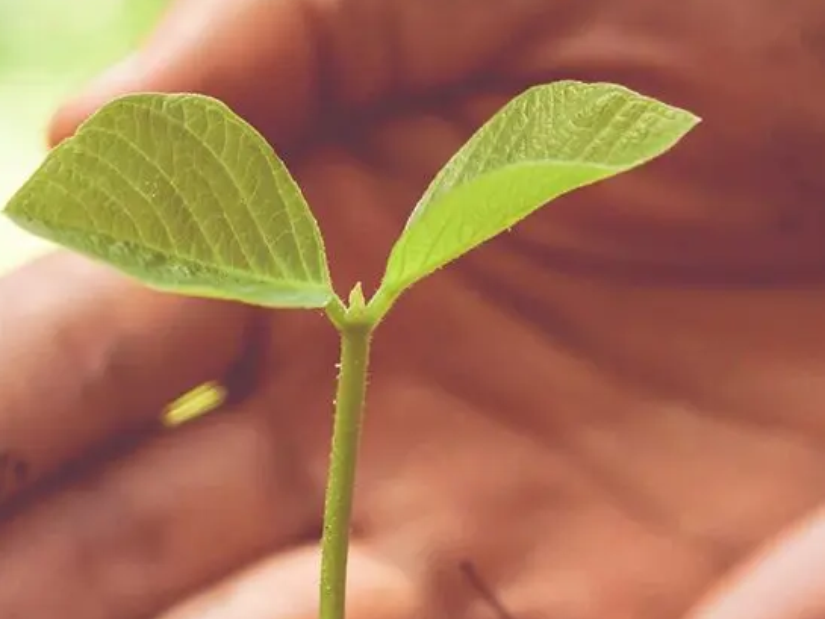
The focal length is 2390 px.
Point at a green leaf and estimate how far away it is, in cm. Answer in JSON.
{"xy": [180, 203], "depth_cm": 25.0}
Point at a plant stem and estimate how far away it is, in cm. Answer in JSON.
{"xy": [336, 563], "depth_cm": 25.8}
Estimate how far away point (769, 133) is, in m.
0.344
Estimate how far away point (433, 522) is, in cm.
35.3
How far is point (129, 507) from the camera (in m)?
0.336
